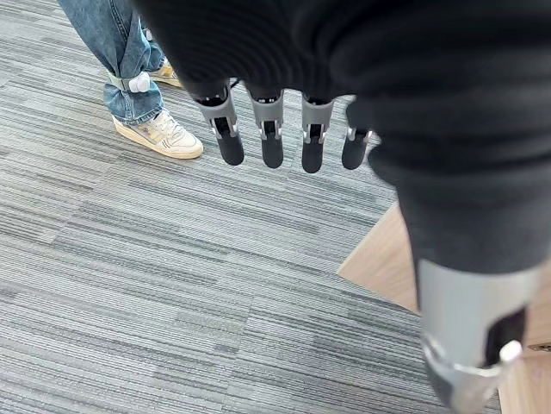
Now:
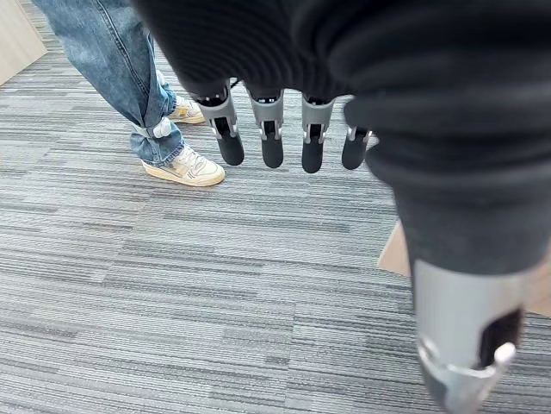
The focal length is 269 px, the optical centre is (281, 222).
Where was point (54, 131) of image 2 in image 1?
[16, 61]
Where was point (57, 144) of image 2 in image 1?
[17, 77]
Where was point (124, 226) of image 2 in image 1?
[83, 186]
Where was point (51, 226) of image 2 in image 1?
[0, 171]
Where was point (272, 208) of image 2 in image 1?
[246, 196]
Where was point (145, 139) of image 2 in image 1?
[119, 91]
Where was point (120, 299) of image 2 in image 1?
[69, 265]
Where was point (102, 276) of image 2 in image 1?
[52, 237]
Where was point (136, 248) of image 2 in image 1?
[94, 213]
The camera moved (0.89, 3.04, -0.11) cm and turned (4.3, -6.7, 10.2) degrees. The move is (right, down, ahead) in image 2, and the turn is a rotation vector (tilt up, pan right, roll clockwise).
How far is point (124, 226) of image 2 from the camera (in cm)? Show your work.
Match in image 1: (83, 186)
Lens distortion: small
Without the rotation = (83, 186) rotated by (-4.3, 6.7, -10.2) degrees = (127, 238)
Disparity in y = 238 - 226 = 12 px
Pixels from centre = 238 - 222 = 16 px
Depth = (focal length * move down - pixels from centre * move ahead) / disparity = (269 * 3.04 - 16 * (-0.11)) / 12 = (817.76 - (-1.76)) / 12 = 819.52 / 12 = 68.3 cm
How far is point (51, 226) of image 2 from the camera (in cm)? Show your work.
Match in image 1: (0, 171)
Lens distortion: small
Without the rotation = (0, 171) rotated by (-4.3, 6.7, -10.2) degrees = (58, 238)
Disparity in y = 238 - 226 = 12 px
Pixels from centre = 238 - 222 = 16 px
Depth = (focal length * move down - pixels from centre * move ahead) / disparity = (269 * 3.04 - 16 * (-0.11)) / 12 = (817.76 - (-1.76)) / 12 = 819.52 / 12 = 68.3 cm
